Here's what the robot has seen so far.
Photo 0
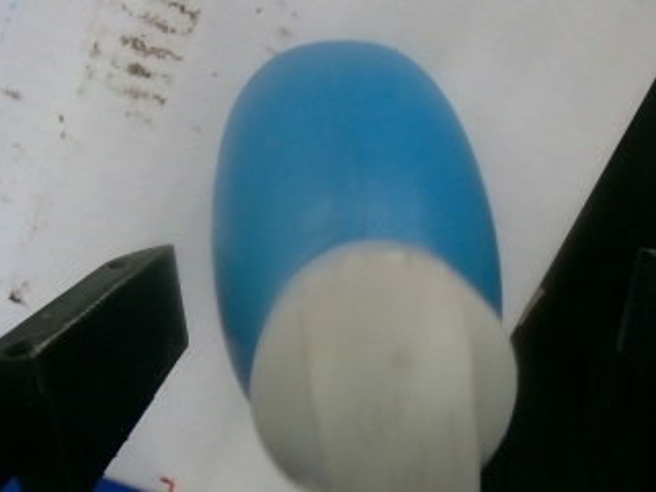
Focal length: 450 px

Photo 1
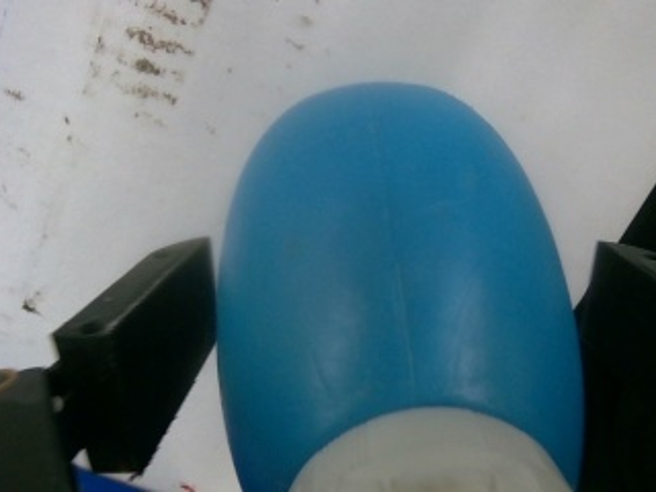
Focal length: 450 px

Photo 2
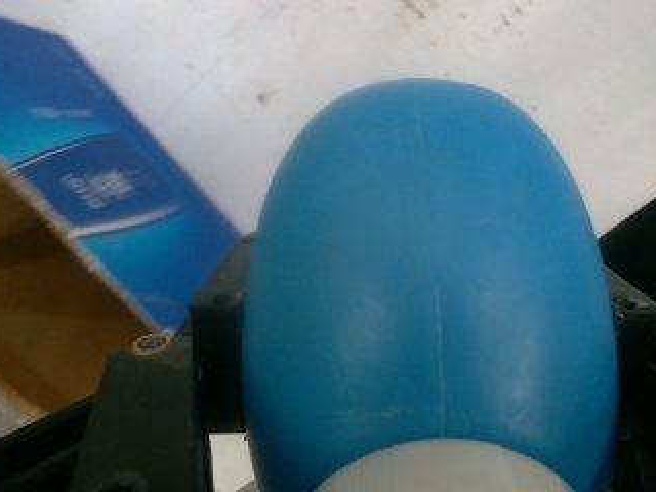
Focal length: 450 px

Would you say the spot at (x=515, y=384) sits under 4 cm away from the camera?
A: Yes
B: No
B
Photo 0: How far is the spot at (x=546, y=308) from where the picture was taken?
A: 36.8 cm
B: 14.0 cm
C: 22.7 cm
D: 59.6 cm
A
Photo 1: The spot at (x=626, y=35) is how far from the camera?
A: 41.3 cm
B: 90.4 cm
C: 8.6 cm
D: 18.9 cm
D
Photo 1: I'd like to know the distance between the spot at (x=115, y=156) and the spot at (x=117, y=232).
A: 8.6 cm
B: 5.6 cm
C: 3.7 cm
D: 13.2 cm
C
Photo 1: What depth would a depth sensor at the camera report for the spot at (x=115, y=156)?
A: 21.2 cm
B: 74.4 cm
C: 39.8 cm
A
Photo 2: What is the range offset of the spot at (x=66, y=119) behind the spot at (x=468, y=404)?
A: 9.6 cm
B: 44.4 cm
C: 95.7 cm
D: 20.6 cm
D
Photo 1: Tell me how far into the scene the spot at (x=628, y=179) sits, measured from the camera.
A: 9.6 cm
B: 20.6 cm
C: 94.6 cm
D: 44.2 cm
B
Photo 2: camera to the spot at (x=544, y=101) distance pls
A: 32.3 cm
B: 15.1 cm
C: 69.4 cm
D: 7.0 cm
A
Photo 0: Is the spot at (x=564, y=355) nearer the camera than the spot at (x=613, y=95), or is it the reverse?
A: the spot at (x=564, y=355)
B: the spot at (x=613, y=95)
B
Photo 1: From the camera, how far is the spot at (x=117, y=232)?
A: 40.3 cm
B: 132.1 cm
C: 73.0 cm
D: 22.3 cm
D
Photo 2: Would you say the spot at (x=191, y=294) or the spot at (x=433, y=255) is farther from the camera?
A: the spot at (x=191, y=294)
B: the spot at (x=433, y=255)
A
